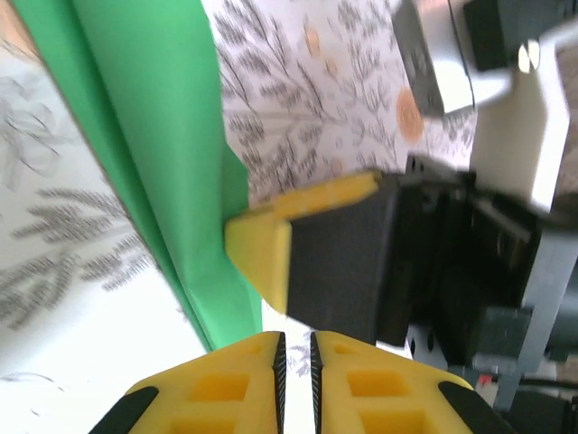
* **range to point (30, 275):** 102 millimeters
* **larger camera distance point (554, 419) or point (424, 252):** point (554, 419)
* **depth to the bright green paper plane at (154, 118):** 114 millimeters
* **point (97, 87) z distance from camera:** 113 millimeters
* **point (323, 230) depth:** 113 millimeters
* **point-to-point distance the bright green paper plane at (154, 118)–point (323, 230):** 66 millimeters
* **point (403, 277) z distance from camera:** 120 millimeters
